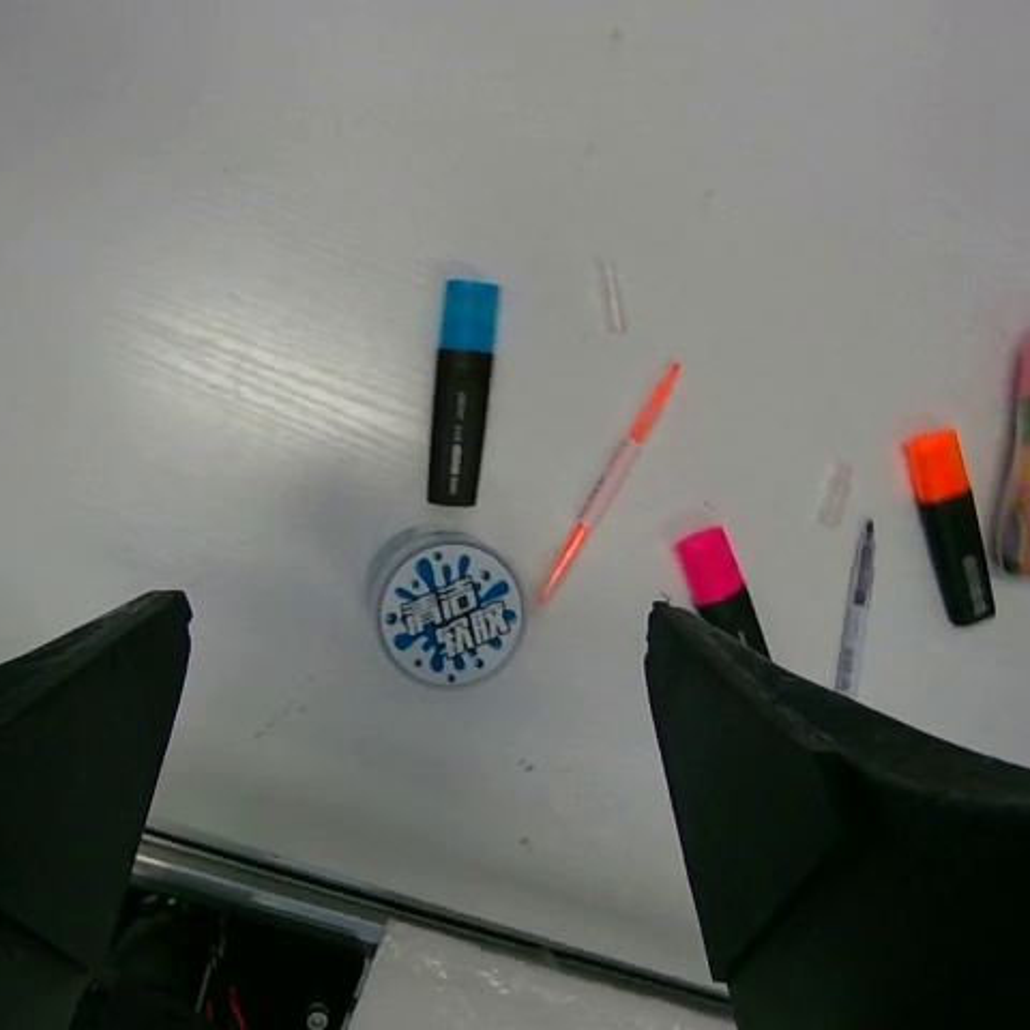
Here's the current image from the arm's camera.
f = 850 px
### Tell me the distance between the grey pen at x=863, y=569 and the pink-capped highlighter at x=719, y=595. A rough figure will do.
0.09 m

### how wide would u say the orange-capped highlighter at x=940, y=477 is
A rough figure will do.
0.03 m

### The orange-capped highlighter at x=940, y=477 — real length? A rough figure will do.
0.10 m

